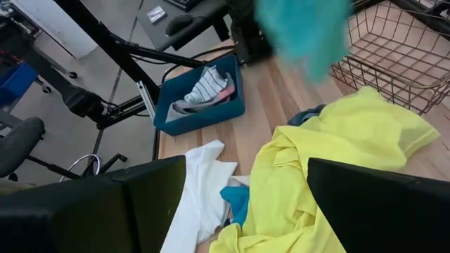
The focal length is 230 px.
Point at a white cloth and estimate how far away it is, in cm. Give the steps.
Location: (209, 85)
Edge pixels: (197, 103), (218, 73)
Size in pixels = sqrt((218 - 197)**2 + (103 - 73)**2) = 37 px
Actual size ~ 10.3 cm
Distance = focal length * actual size / size in pixels = 230 * 10.3 / 37 = 64.0 cm
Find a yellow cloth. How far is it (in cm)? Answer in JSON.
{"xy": [366, 133], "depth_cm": 37.4}
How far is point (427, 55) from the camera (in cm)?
47.0
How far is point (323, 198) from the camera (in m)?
0.09
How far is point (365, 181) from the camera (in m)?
0.07
